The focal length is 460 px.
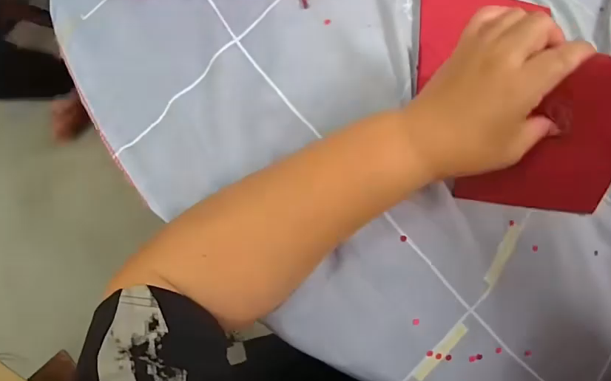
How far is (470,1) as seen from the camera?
39.3 cm

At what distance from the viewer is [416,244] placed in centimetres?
36.0

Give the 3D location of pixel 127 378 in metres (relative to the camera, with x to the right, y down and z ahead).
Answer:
(-0.093, 0.105, 0.219)

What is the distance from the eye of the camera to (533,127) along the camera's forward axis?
27.9 cm

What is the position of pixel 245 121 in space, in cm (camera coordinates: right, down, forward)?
(-5.1, -5.8, 38.0)

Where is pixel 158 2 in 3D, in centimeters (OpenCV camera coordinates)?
(-14.5, -18.7, 40.9)

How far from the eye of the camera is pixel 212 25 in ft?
1.303

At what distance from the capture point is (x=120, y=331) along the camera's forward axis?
243 millimetres

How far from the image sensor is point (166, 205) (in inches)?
14.30

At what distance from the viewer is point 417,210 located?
0.363 m

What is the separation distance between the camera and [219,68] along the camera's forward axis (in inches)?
15.36

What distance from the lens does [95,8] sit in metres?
0.410
